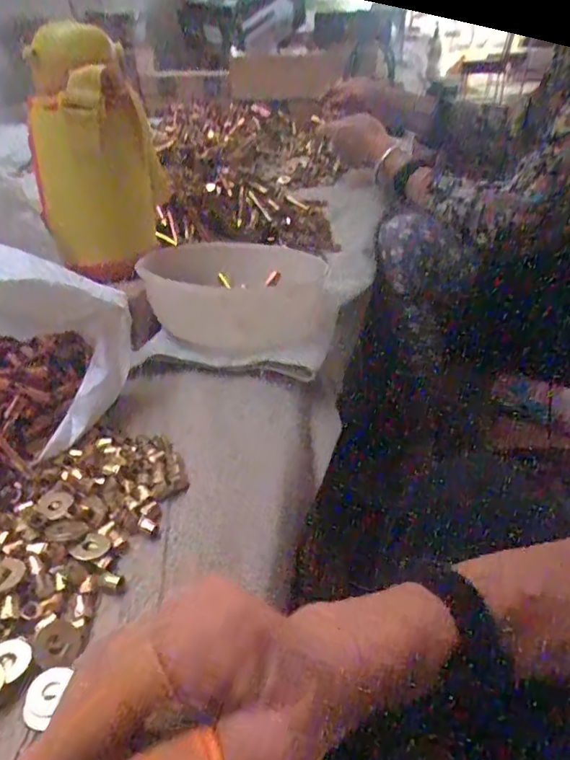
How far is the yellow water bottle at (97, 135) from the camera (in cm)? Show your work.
Edges: (69, 19), (119, 282)
Real span: about 21.6 cm
Span in pixels = sqrt((119 - 69)^2 + (282 - 19)^2) = 268 px
Focal length: about 560 px
Distance = focal length * real span / span in pixels = 560 * 21.6 / 268 = 45.1 cm
